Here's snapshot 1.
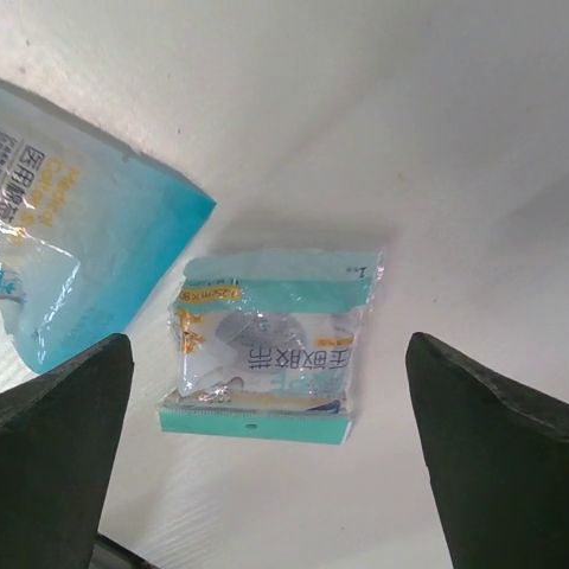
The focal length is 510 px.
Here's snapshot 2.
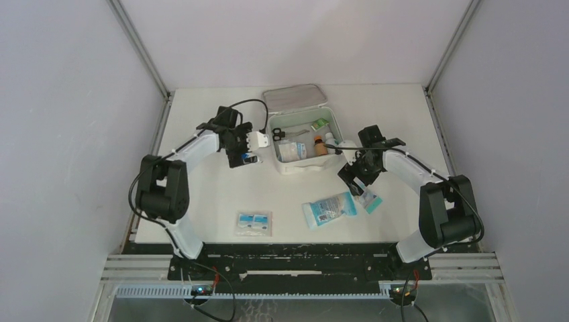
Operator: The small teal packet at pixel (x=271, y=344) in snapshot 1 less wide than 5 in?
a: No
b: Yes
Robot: b
